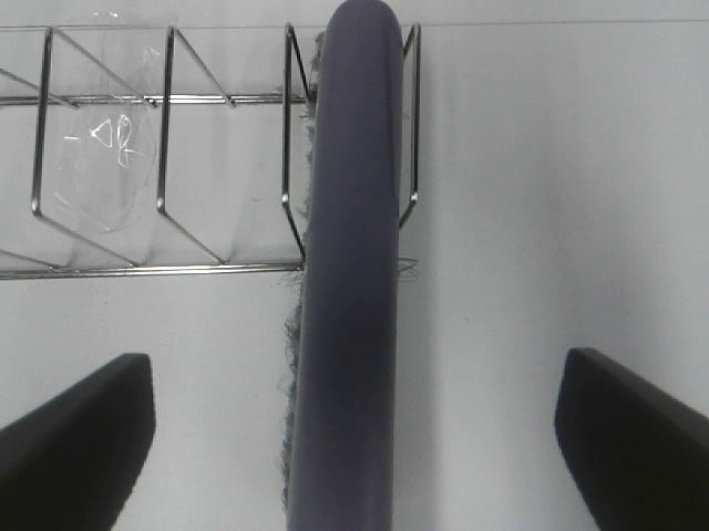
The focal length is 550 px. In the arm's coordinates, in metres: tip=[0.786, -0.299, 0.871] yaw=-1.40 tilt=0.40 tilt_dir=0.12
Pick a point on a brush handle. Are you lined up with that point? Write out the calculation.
Brush handle: pixel (349, 278)
Where the gripper would land: (348, 356)
Error right in the picture ≈ 0.001 m
Error up in the picture ≈ 0.023 m
Picture right, in the arm's axes = (cos(yaw), sin(yaw)) = (cos(-1.40), sin(-1.40)) = (0.170, -0.985)
Picture up, in the arm's axes = (-sin(yaw), cos(yaw)) = (0.985, 0.170)
Move = error right × picture right + error up × picture up = 0.001 × (0.170, -0.985) + 0.023 × (0.985, 0.170) = (0.023, 0.003) m
Target = tip + move = (0.786, -0.299) + (0.023, 0.003) = (0.809, -0.296) m
Distance to move = √(0.023² + 0.003²) = 0.023 m
Lined up (within 0.02 m)? 0.023 ≥ 0.02, so no
